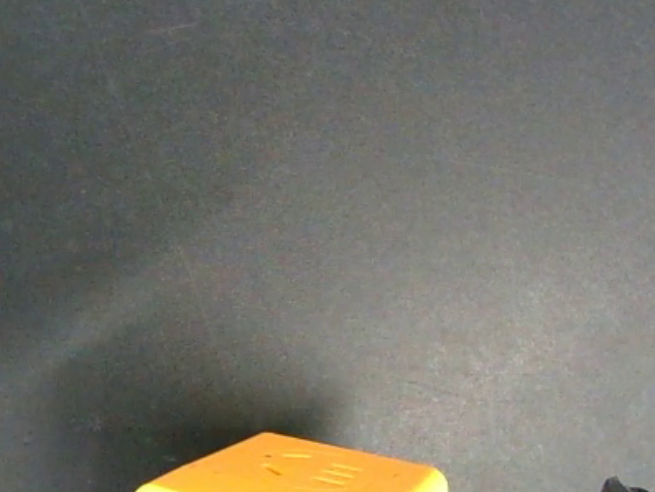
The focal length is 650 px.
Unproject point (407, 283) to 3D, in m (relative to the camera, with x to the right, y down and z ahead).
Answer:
(0.025, 0.012, 0.207)

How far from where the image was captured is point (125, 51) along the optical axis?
18.0 cm

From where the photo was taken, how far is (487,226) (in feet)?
0.707

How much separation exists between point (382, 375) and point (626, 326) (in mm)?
95

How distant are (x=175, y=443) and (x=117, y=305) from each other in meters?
0.044

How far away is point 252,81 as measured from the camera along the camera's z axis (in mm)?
191

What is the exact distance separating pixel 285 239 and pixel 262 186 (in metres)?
0.017

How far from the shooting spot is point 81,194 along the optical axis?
17.6cm

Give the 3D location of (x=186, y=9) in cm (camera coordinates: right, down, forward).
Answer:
(-4.0, -6.7, 18.5)

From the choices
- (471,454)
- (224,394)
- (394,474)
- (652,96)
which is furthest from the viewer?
(652,96)

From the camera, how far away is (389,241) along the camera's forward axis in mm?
204

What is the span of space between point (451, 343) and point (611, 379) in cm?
6.6

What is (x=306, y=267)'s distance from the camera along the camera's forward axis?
19.6 cm

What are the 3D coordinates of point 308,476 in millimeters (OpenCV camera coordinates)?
(-5, 56, 153)

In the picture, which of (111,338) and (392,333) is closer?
(111,338)

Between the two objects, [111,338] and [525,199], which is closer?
[111,338]

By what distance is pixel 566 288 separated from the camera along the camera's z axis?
225 mm

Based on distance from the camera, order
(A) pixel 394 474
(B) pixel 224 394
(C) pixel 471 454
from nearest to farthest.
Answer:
(A) pixel 394 474 < (B) pixel 224 394 < (C) pixel 471 454

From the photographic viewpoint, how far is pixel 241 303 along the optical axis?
0.190 m

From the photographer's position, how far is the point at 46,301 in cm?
17.3

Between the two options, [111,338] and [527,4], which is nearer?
[111,338]

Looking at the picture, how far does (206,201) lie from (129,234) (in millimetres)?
24

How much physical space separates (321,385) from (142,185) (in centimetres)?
8.0
